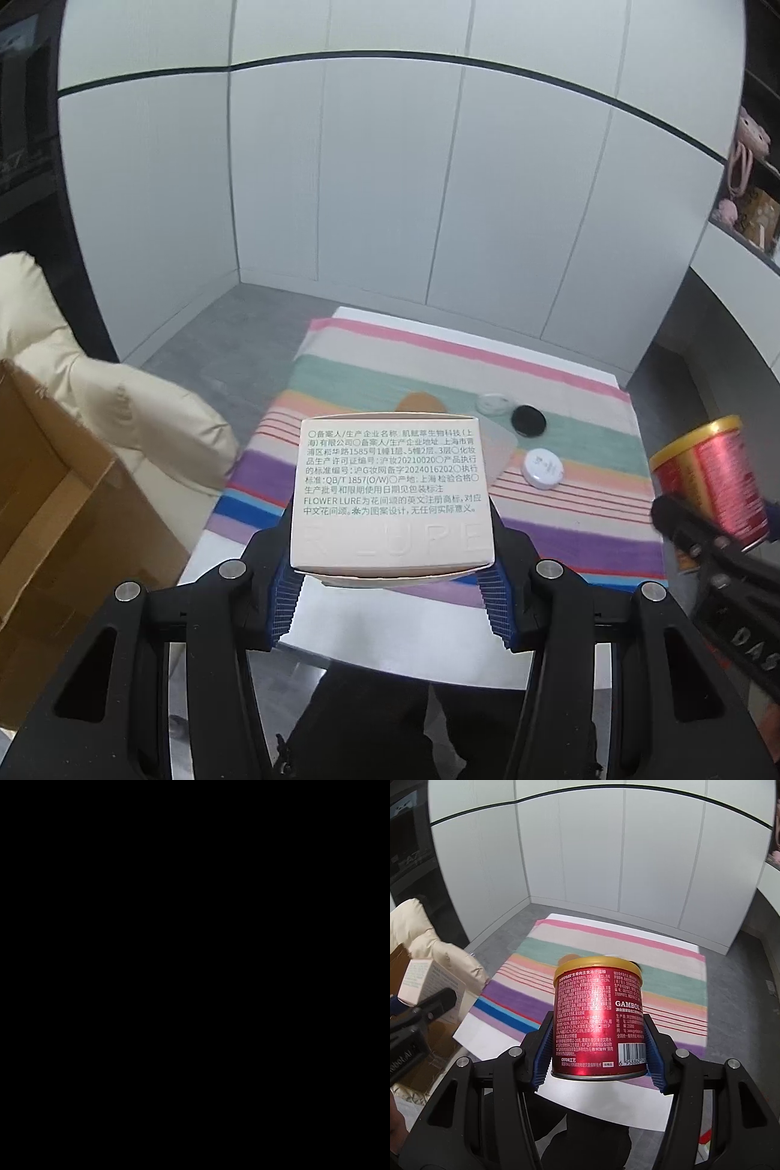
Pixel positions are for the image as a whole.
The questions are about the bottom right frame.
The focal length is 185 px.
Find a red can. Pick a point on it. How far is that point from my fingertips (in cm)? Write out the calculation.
Where the fingertips would meet: pixel (597, 1019), depth ≈ 12.9 cm
Red can: pixel (599, 1017), depth ≈ 8.4 cm
Ahead = object depth − fingertip depth = 8.4 − 12.9 = -4.5 cm
Right of the fingertips ≈ 0.0 cm
Down from the fingertips ≈ -1.4 cm
Total distance = √(ahead² + right² + down²) = √((-4.5)² + 0.0² + (-1.4)²) = 4.7 cm
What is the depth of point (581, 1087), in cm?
28.9
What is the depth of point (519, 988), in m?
0.44
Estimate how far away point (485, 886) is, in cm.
112.8
